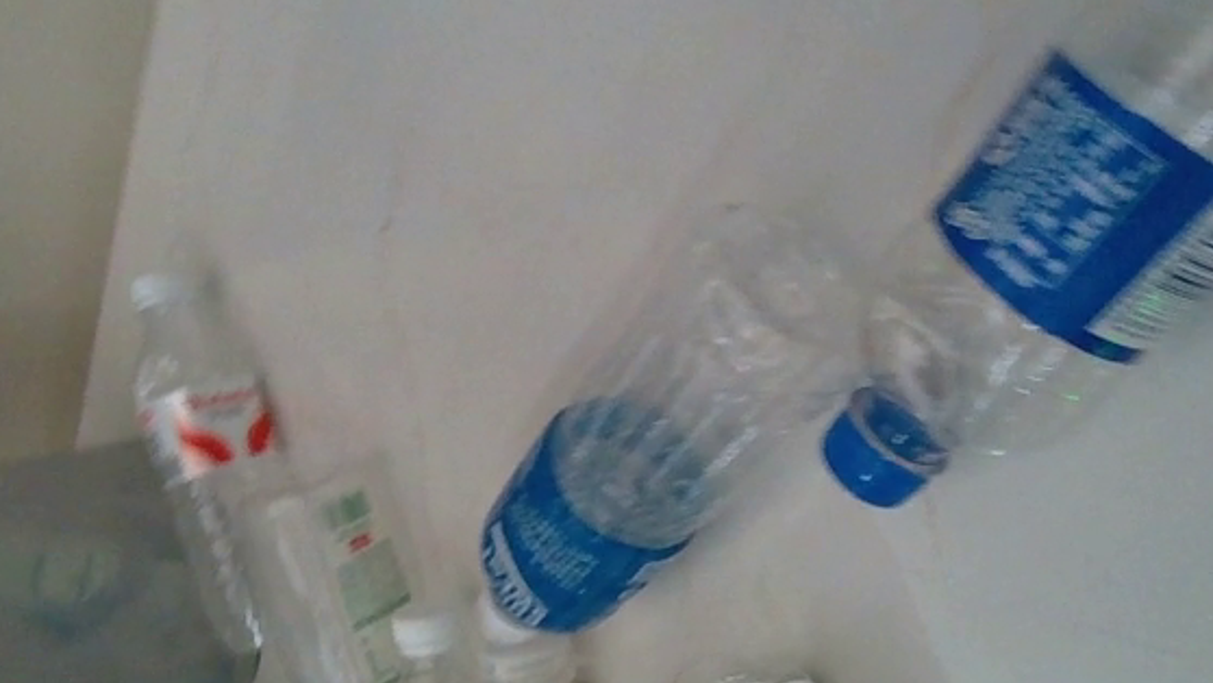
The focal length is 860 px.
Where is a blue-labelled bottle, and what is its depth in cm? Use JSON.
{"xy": [972, 338], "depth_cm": 18.7}
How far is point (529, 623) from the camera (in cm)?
31.0
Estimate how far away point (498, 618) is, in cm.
34.1
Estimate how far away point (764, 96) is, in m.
0.26
